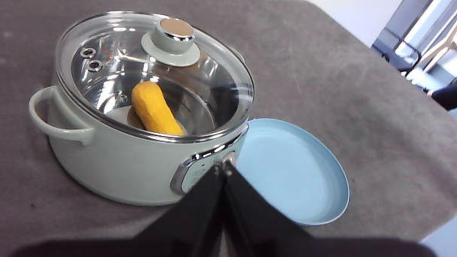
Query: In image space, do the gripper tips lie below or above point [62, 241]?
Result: The gripper tips appear above point [62, 241] in the photo.
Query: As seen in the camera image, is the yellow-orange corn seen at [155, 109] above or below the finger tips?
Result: In the camera image, the yellow-orange corn seen at [155, 109] is above the finger tips.
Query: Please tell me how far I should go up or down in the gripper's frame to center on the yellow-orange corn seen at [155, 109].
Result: You'd move 3.5 inches down.
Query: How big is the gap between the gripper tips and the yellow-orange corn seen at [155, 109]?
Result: 12.6 inches from the fingertips.
